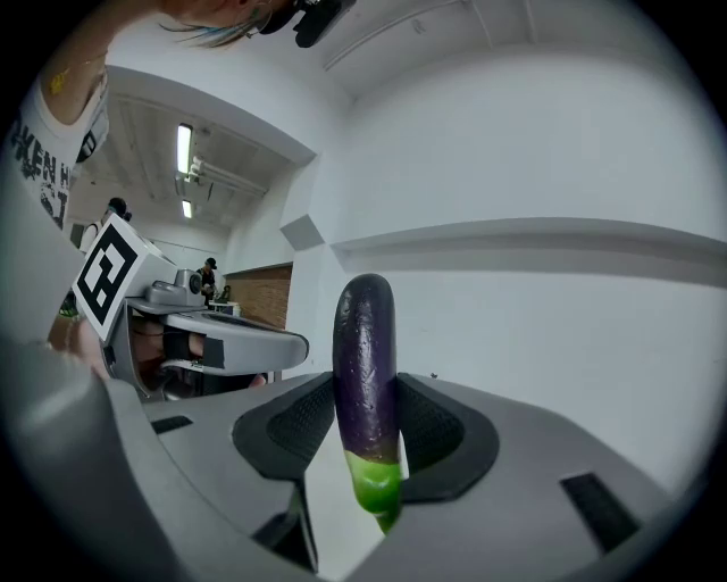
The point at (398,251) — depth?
It's roughly 97.6 cm from the lens.
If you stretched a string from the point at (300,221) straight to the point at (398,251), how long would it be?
Somewhere around 69.6 cm.
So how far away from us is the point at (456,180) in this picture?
Its depth is about 65.2 cm.
